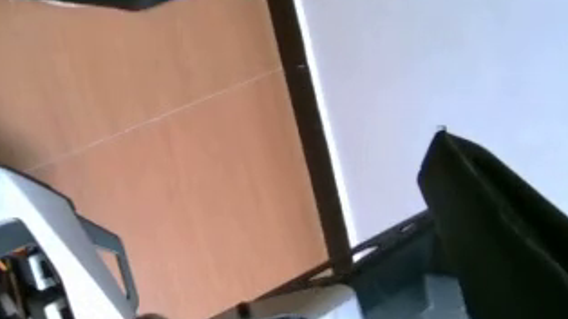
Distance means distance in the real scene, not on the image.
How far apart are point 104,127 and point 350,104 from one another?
24.31 inches

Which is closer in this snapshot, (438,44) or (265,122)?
(438,44)

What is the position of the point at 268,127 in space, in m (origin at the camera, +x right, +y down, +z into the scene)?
(-0.044, -0.085, 1.603)

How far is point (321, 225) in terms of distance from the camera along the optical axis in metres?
1.745

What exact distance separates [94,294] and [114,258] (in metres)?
0.123

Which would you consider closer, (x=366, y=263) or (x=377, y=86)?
(x=366, y=263)

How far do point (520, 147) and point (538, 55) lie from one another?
0.622 ft

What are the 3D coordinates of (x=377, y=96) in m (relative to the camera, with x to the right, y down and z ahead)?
(0.212, -0.147, 1.475)

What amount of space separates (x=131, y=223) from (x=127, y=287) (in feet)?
0.909

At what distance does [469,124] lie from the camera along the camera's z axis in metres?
1.346

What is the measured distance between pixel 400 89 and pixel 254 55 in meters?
0.380

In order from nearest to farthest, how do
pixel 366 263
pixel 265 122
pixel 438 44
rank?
pixel 366 263, pixel 438 44, pixel 265 122

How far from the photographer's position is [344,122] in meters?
1.572

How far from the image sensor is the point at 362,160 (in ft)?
5.165

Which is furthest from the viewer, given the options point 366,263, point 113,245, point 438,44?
point 438,44

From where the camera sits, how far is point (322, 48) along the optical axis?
153.3 cm

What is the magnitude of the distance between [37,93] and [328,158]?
31.53 inches

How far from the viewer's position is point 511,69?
124.6cm

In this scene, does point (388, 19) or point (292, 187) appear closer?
point (388, 19)

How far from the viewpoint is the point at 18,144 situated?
1.135 m

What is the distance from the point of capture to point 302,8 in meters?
1.529

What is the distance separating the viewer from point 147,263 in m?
1.348

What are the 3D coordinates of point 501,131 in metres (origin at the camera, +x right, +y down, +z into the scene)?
(0.429, -0.055, 1.304)
